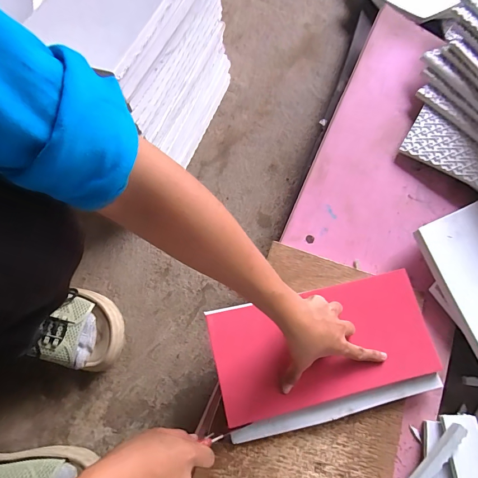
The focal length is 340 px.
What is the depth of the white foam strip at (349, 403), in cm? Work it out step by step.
Edges: (231, 439), (440, 380)
True span ≈ 26.7 cm
Span in the image = √((440 - 231)² + (439 - 380)²) = 217 px
Depth = focal length × true span / span in the image = 340 × 26.7 / 217 = 41.8 cm
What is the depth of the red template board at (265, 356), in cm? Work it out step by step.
Edges: (215, 370), (424, 320)
True span ≈ 27.0 cm
Span in the image = √((424 - 215)² + (370 - 320)²) = 215 px
Depth = focal length × true span / span in the image = 340 × 27.0 / 215 = 42.7 cm
